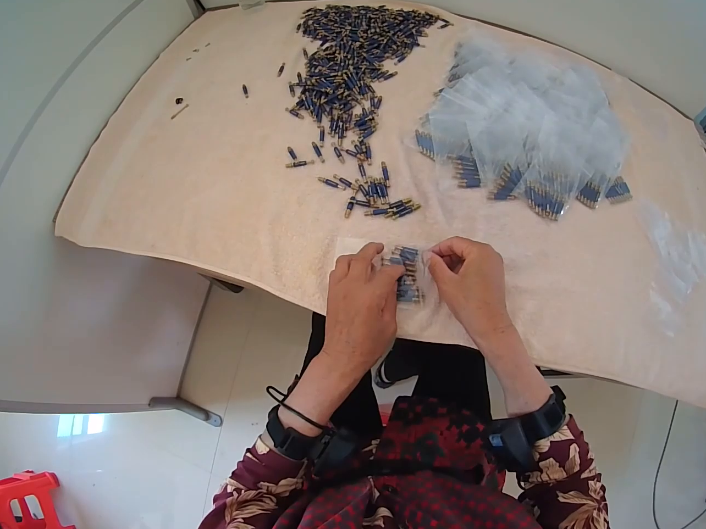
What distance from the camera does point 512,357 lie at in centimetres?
29.0

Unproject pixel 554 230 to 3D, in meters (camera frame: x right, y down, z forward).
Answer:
(0.267, -0.050, 0.392)

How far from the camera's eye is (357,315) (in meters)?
0.326

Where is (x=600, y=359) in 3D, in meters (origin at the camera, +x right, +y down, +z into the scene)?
(0.315, 0.116, 0.333)

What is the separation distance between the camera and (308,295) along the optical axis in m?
0.390

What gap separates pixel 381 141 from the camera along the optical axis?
1.489 ft

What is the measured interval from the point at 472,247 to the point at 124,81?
831 mm

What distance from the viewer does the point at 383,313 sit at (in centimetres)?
34.0

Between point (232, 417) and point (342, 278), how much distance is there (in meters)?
0.978

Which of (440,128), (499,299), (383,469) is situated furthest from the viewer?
(440,128)

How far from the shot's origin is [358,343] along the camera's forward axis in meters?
0.325

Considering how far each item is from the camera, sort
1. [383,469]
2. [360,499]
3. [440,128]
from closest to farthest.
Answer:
[360,499], [383,469], [440,128]

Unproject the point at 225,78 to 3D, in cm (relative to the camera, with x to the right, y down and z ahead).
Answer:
(-24.3, -35.5, 54.0)

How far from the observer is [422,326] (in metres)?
0.366

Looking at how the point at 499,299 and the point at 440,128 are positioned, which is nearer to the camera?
the point at 499,299

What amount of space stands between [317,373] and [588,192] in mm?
443

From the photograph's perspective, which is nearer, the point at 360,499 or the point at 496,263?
the point at 360,499

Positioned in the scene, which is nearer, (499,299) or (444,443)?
(499,299)

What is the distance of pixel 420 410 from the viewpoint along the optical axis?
0.525m

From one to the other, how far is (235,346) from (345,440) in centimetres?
93.7

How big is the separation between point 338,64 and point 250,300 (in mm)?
932

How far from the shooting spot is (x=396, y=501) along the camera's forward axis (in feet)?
0.909

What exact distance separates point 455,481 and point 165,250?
0.493 meters
